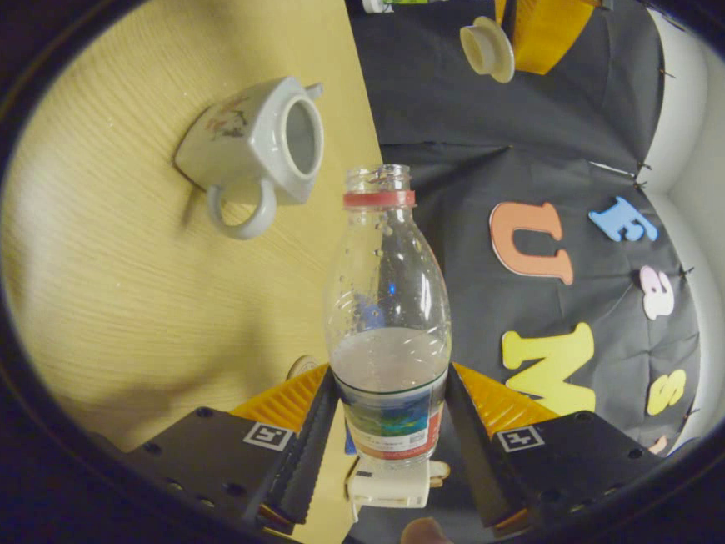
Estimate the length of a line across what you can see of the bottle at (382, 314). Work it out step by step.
Physical size ≈ 5.2 cm
Endpoints: (326, 314), (449, 314)
Size in pixels = 449 - 326 = 123 px
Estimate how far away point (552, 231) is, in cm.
73.5
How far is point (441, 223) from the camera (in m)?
0.764
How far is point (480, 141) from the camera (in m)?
0.805
